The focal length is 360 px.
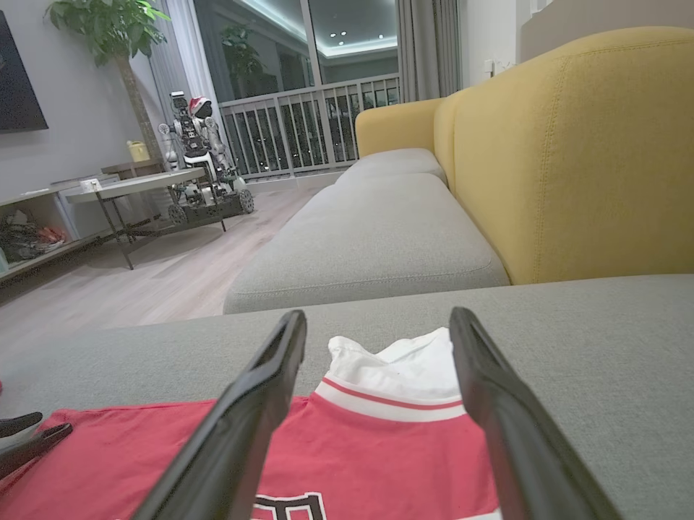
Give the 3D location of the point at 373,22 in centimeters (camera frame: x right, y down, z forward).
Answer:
(26.7, -234.6, 367.2)

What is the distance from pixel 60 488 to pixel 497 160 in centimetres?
81.4

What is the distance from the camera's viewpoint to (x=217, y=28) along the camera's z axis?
13.040 ft

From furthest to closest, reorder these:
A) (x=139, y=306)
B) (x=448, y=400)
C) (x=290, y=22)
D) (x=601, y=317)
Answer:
(x=290, y=22) > (x=139, y=306) > (x=601, y=317) > (x=448, y=400)

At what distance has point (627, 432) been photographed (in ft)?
0.73

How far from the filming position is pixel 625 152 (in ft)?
1.62

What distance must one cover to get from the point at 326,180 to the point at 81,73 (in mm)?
2238

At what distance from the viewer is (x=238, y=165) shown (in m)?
4.38

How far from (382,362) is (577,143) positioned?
44.6 cm

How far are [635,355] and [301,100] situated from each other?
13.718ft

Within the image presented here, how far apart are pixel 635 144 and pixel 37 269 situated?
10.785 ft

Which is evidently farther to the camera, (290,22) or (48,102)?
(290,22)

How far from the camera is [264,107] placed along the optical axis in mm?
4091

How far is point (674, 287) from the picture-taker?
0.40 meters

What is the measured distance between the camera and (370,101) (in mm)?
3859

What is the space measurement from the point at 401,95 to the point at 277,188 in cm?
166.9

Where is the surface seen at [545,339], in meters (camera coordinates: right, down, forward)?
(0.194, 0.078, 0.330)

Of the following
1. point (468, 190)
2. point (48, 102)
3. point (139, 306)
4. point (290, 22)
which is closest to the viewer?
point (468, 190)

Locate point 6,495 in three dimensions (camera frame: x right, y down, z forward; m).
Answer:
(-0.264, 0.181, 0.264)

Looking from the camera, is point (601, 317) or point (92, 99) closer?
point (601, 317)

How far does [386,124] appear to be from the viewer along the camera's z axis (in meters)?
2.82

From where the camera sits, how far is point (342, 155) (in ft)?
13.52

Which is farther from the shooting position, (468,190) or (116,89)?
(116,89)
